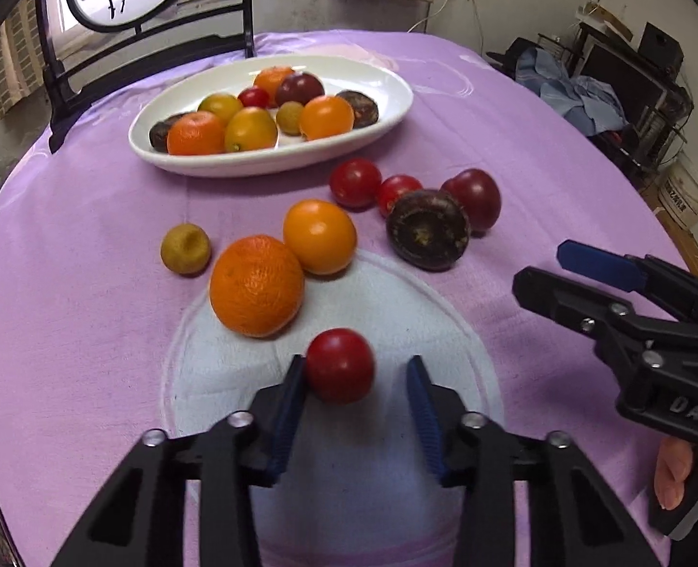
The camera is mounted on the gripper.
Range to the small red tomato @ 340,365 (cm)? 10.6
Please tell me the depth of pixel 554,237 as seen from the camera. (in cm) 18.2
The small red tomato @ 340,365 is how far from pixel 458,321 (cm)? 7.1
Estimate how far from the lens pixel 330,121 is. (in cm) 17.7
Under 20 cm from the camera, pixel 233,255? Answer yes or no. yes
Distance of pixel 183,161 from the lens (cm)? 14.7
